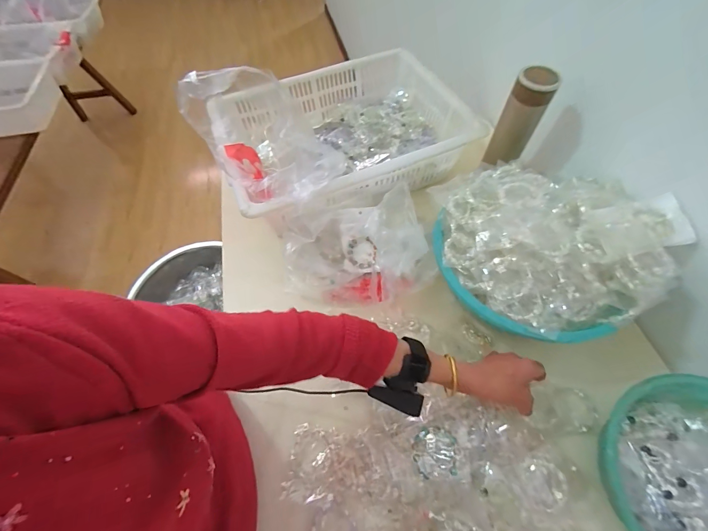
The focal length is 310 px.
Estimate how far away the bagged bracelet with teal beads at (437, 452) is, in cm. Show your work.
Edge pixels: (434, 426), (434, 478)
Actual span ≈ 6.8 cm
Span in pixels = 478 - 426 = 52 px
Distance from the camera = focal length * actual span / span in pixels = 310 * 6.8 / 52 = 40.5 cm
